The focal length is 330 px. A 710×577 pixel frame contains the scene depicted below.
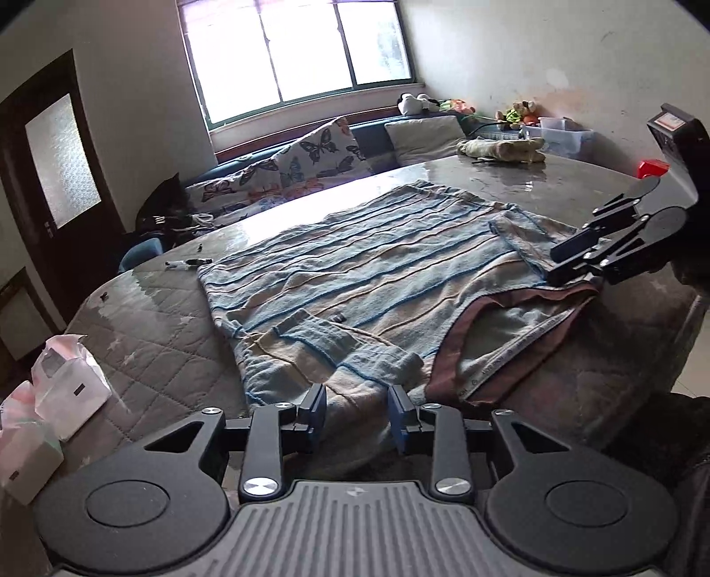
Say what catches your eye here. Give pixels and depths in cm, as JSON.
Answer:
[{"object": "table", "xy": [147, 337], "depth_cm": 35.1}, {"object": "pen", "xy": [186, 263], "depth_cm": 52.0}, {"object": "rolled cloth", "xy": [501, 148], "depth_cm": 63.9}]

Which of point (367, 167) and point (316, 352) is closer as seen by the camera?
point (316, 352)

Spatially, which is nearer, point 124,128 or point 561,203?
point 561,203

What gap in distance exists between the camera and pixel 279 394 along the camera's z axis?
0.716ft

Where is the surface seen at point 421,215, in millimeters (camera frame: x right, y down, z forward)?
(95, -144, 471)

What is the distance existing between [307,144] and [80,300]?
2.12 m

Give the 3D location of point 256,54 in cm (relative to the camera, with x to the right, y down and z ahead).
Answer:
(-90.1, -229.4, 217.0)

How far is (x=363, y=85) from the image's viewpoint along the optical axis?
2637 mm

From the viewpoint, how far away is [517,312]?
247 millimetres

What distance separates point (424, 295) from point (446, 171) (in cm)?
50.2

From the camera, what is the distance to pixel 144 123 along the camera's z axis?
1.56 meters

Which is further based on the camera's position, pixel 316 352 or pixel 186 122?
pixel 186 122

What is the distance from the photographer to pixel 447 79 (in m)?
2.39

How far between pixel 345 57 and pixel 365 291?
3.21 m

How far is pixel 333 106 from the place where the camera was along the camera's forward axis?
2543 mm

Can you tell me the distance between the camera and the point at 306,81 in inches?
97.13

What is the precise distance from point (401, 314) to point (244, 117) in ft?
9.54

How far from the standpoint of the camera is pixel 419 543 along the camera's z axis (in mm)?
45
